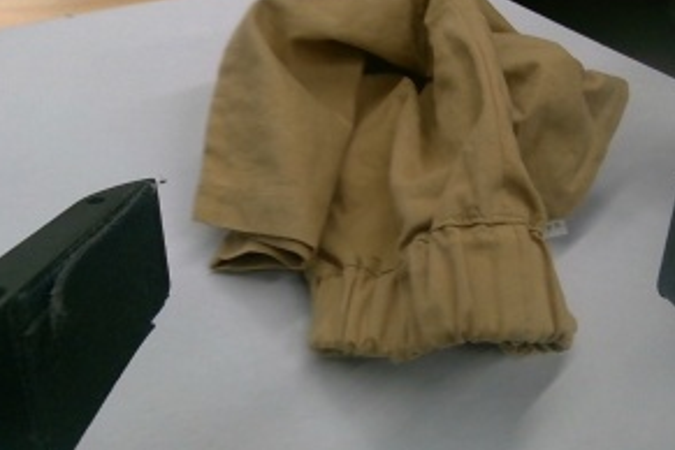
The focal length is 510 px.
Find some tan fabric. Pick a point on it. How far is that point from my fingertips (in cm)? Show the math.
Where the fingertips would meet: pixel (404, 196), depth ~ 11.2 cm
Tan fabric: pixel (411, 124), depth ~ 25.3 cm
Forward = object depth - fingertip depth = 25.3 - 11.2 = 14.1 cm
Right of the fingertips ~ 1.6 cm
Down from the fingertips ~ -3.4 cm
Straight-line distance = sqrt(forward**2 + right**2 + down**2) = sqrt(14.1**2 + 1.6**2 + (-3.4)**2) = 14.6 cm
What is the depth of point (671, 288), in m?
0.093
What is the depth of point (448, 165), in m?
0.197
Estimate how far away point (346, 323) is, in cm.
19.3
